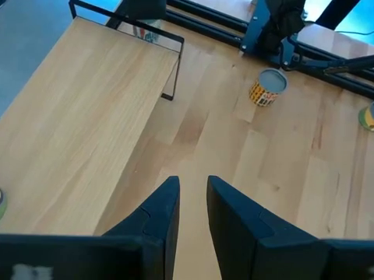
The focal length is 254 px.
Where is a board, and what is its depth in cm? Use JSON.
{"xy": [72, 116], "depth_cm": 36.9}
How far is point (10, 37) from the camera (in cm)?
161.5
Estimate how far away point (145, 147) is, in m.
0.517
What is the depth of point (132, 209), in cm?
47.1
